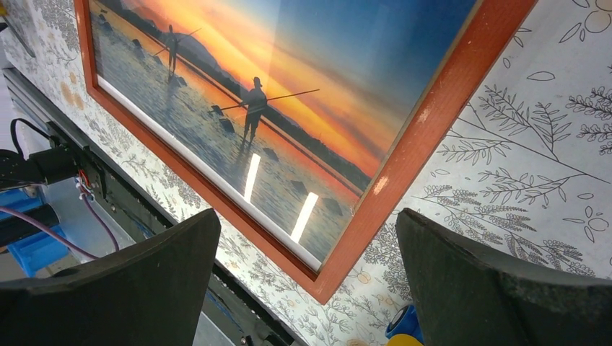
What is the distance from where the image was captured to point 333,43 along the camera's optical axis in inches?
8.39

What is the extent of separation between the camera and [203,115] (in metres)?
0.325

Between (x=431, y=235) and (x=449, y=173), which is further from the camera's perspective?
(x=449, y=173)

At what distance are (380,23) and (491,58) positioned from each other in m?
0.068

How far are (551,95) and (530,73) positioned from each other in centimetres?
1.6

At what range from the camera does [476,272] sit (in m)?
0.077

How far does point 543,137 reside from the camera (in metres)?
0.170

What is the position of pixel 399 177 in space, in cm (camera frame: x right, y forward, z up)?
(6.1, 21.0, -0.1)

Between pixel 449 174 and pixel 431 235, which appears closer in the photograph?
pixel 431 235

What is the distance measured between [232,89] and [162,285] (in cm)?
22.5

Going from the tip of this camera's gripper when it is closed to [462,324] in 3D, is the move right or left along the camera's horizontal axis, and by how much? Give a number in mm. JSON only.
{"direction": "right", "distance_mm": 43}

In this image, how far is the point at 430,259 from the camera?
0.107 m

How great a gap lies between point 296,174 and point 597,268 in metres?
0.212

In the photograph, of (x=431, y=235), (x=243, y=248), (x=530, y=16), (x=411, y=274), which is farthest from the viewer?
(x=243, y=248)

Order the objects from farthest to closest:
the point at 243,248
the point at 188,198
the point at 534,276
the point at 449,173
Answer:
the point at 188,198
the point at 243,248
the point at 449,173
the point at 534,276

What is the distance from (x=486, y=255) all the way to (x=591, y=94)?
129mm

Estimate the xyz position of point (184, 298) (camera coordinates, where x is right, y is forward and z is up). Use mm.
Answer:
(-43, 107, -42)

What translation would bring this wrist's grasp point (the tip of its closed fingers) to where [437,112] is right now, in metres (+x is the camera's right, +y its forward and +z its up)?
(0.076, 0.031, 0.055)

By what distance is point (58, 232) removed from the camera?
94.0 centimetres

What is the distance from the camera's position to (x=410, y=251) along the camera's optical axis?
0.128 m

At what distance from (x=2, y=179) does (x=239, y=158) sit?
46.8 centimetres

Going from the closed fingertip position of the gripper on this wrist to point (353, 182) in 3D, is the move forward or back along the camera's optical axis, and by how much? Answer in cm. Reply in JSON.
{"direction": "forward", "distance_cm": 9.8}

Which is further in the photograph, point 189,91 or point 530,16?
point 189,91

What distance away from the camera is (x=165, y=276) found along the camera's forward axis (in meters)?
0.094

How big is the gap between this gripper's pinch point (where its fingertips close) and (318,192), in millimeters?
124

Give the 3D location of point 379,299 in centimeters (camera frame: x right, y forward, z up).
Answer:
(6.5, 28.6, -11.3)

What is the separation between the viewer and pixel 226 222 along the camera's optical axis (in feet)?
1.281
